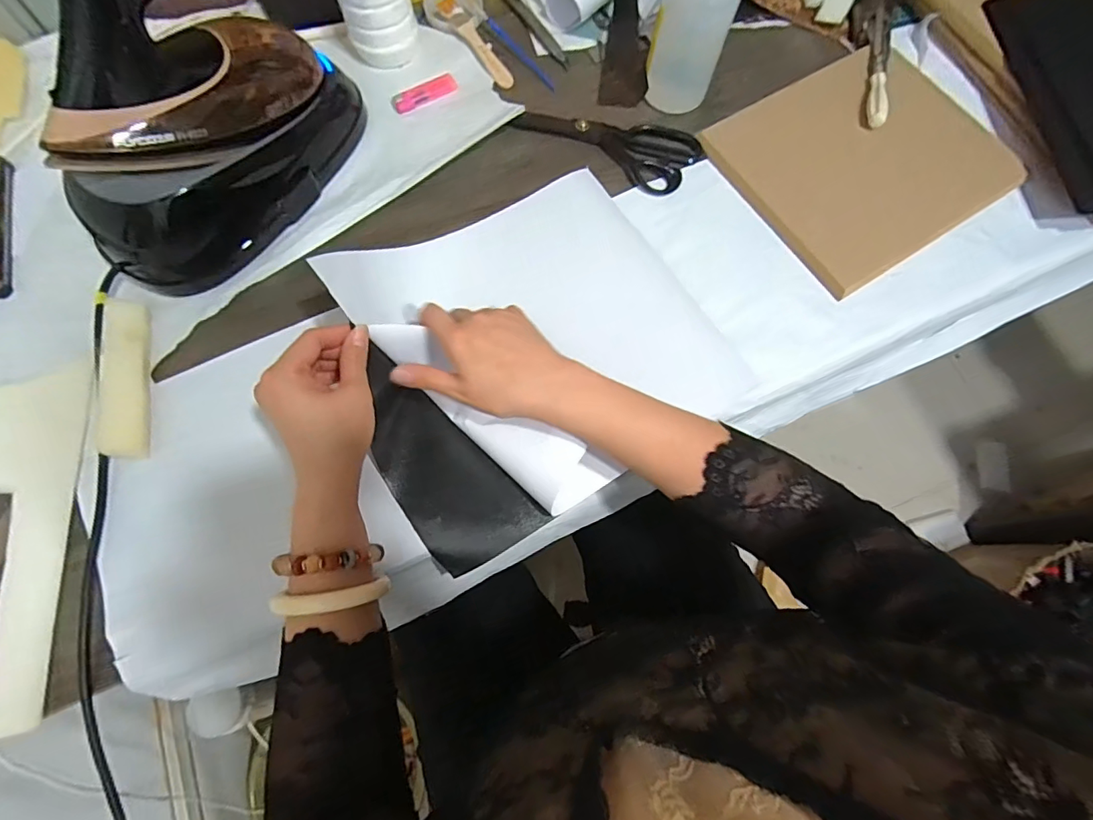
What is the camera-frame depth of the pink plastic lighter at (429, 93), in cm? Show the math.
Edges: (393, 107), (455, 80)
Physical size parallel to the image plane ~ 7.8 cm
Size in pixels = sqrt((455 - 393)**2 + (107 - 80)**2) = 68 px
Focal length ~ 490 px
Depth = focal length * physical size / size in pixels = 490 * 7.8 / 68 = 56.2 cm
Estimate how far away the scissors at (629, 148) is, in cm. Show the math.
Edges: (510, 121), (689, 165)
Physical size parallel to the image plane ~ 20.9 cm
Size in pixels = sqrt((689 - 510)**2 + (165 - 121)**2) = 184 px
Depth = focal length * physical size / size in pixels = 490 * 20.9 / 184 = 55.7 cm
